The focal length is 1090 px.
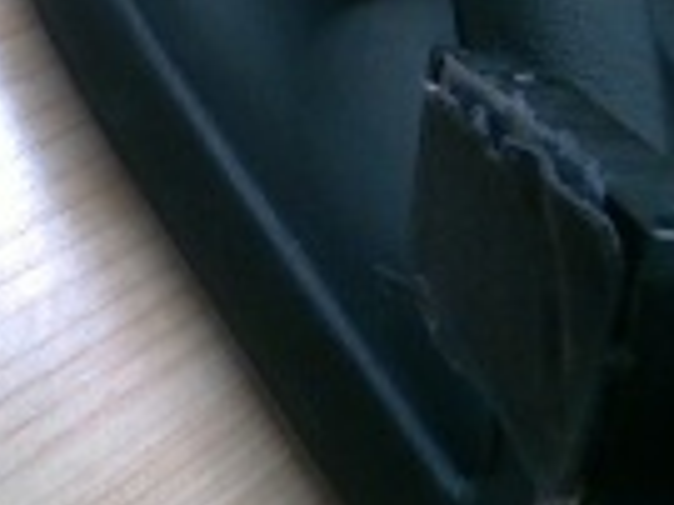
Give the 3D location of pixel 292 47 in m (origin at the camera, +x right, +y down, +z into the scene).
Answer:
(-0.007, -0.033, 0.175)

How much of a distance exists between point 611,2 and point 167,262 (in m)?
0.074

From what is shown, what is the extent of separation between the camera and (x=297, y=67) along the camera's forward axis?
0.571 ft

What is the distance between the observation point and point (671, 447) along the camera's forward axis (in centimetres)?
8.7

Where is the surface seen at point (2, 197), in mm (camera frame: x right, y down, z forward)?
(-51, -8, 160)

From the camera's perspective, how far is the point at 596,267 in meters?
0.084

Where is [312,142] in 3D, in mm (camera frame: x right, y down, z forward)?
(-4, -17, 169)

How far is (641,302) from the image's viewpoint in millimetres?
81

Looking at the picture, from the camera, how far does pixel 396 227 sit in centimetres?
17.0

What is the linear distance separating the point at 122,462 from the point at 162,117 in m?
0.051

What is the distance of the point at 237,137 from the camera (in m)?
0.162

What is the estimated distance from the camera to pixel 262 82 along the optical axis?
169 millimetres

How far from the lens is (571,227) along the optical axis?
0.087 meters

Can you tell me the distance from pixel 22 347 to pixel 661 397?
98 mm

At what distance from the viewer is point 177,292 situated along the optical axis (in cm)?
17.1
